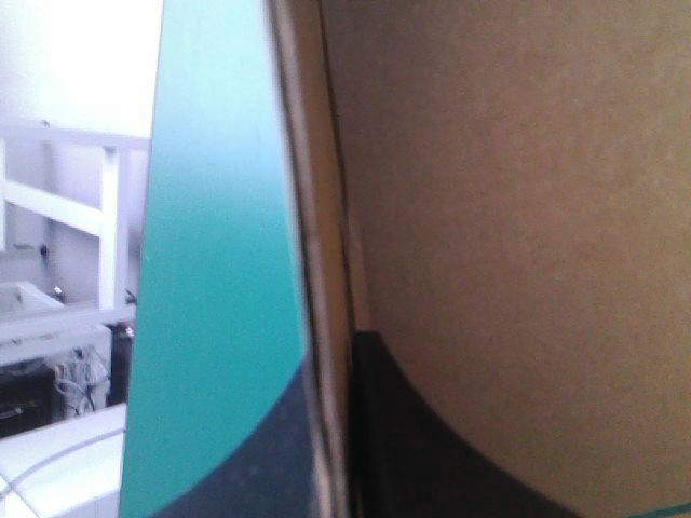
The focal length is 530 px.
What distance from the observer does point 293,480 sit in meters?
0.066

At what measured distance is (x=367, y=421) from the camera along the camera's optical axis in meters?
0.084

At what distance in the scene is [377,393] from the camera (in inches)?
3.50

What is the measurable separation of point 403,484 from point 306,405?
26mm

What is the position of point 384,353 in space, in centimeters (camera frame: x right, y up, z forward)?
(0.8, -2.4, 10.4)

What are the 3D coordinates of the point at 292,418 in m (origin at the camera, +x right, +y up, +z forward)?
(-0.008, -0.029, 0.082)

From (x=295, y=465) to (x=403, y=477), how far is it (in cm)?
1.4

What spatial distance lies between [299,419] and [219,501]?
2.2 cm

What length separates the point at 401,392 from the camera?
8.9 cm

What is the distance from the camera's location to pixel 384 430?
0.257 feet

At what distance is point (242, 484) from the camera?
0.065m

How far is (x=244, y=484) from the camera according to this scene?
65 millimetres

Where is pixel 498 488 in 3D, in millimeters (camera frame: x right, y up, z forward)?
(18, -30, 63)

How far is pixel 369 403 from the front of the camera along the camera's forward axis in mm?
87

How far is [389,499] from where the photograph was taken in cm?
6.1
